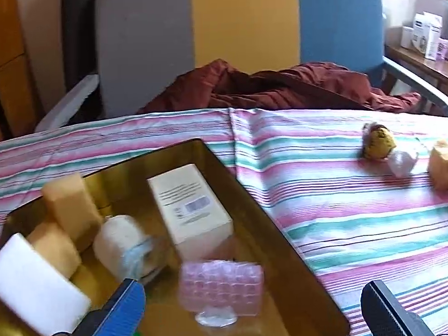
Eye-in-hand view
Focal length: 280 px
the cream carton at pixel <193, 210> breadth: 5.2 cm.
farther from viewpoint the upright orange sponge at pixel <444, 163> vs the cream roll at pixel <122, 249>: The upright orange sponge.
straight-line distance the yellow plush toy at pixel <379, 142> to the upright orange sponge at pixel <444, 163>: 10.5 cm.
